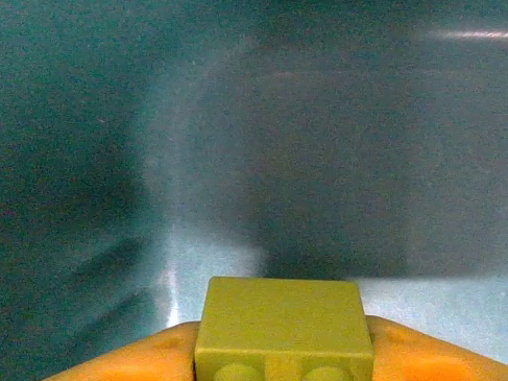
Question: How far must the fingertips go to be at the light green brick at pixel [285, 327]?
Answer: The gap between the jaw tips and the light green brick at pixel [285, 327] is about 1.8cm.

